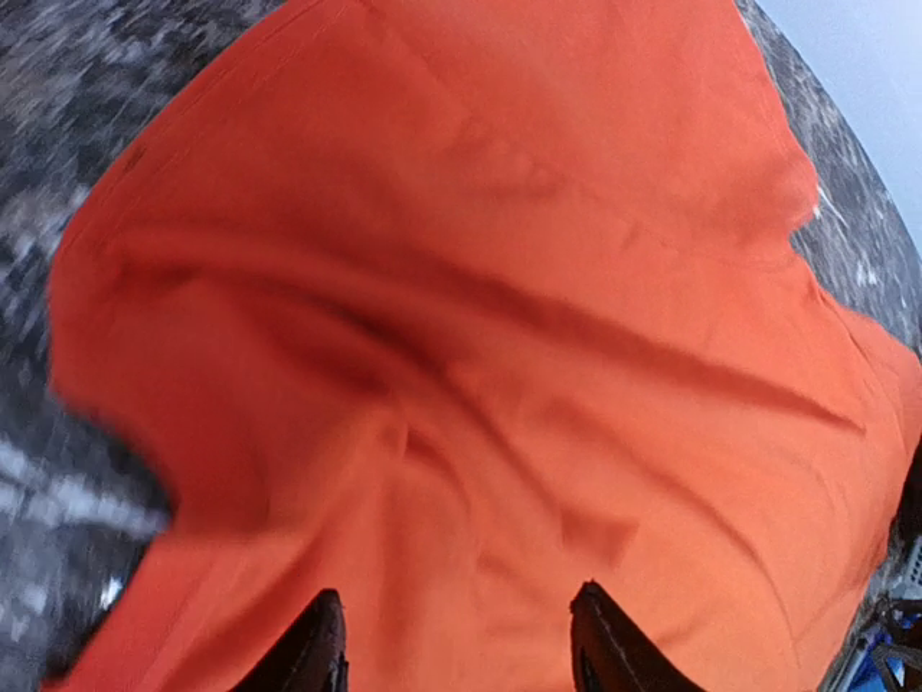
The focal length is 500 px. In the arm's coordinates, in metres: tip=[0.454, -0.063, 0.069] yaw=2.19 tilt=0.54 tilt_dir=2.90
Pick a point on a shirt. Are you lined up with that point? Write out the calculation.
Shirt: pixel (504, 289)
Going straight down, the gripper lands at: (390, 524)
Gap right in the picture: about 0.036 m
Gap up in the picture: about 0.066 m
Picture right, in the arm's axes = (cos(yaw), sin(yaw)) = (cos(2.19), sin(2.19)) = (-0.580, 0.814)
Picture up, in the arm's axes = (-sin(yaw), cos(yaw)) = (-0.814, -0.580)
Move = gap right * picture right + gap up * picture up = 0.036 * (-0.580, 0.814) + 0.066 * (-0.814, -0.580) = (-0.075, -0.009) m
Target = tip + move = (0.454, -0.063) + (-0.075, -0.009) = (0.379, -0.072) m
Distance to move = sqrt((-0.075)^2 + (-0.009)^2) = 0.076 m
Lined up (within 0.02 m)? 0.076 >= 0.02, so no
